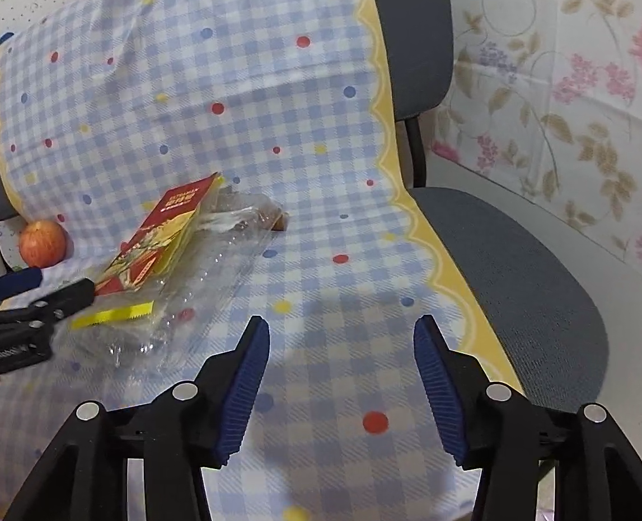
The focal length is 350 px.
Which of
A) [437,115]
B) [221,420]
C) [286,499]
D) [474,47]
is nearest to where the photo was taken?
[221,420]

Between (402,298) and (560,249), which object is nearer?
(402,298)

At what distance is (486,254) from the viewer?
0.292 metres

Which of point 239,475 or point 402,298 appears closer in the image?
point 239,475

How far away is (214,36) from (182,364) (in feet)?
1.164

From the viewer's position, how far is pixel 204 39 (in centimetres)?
33.1

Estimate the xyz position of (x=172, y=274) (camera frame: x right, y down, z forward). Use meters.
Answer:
(-0.124, 0.013, 0.269)

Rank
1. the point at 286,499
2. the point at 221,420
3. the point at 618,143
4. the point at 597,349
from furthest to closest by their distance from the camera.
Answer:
the point at 618,143 → the point at 597,349 → the point at 286,499 → the point at 221,420

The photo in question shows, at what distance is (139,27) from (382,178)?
37.4 cm

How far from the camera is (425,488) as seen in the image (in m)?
0.160

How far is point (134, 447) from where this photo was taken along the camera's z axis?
0.067 meters

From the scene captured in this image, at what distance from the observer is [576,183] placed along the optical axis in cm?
35.8

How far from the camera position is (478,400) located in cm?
7.4

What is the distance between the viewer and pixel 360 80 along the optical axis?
1.217 ft

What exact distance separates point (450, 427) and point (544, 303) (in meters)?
0.215

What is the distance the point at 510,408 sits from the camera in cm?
6.7

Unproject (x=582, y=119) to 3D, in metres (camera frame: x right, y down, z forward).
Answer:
(0.324, -0.172, 0.310)

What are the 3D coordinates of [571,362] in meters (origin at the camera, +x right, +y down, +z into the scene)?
(0.178, 0.077, 0.192)

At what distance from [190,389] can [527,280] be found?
27.4 cm

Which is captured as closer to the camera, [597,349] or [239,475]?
[239,475]

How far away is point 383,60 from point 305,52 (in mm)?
94

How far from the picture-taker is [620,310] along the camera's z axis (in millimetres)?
342

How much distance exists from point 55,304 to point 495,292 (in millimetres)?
310
